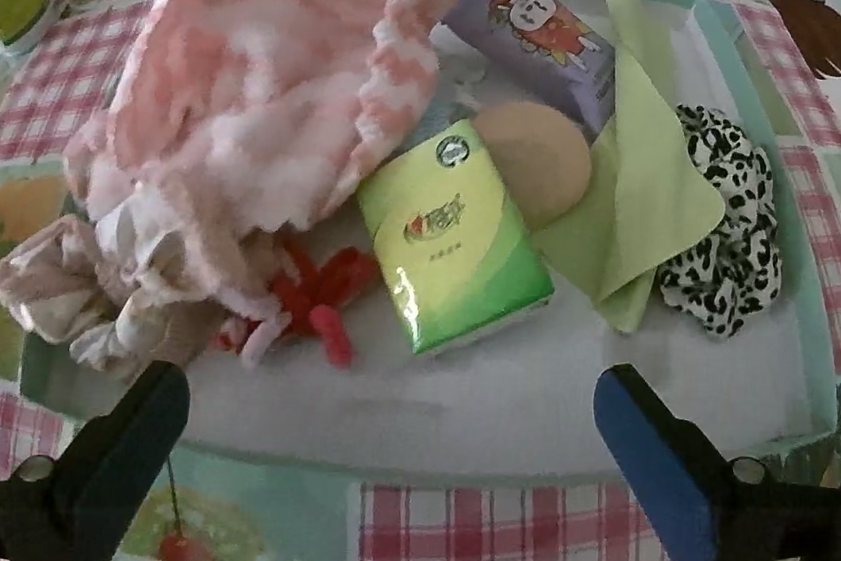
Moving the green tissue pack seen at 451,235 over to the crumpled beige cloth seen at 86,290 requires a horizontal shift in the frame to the left.
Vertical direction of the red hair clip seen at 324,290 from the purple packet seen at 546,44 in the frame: down
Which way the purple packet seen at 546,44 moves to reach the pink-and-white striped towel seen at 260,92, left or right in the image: left.
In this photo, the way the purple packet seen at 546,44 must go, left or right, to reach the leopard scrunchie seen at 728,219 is right.
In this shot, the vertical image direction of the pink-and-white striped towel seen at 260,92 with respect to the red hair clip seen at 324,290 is up.
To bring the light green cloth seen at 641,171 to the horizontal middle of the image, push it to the left.
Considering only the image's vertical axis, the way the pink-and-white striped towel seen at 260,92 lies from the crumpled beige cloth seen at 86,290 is up.
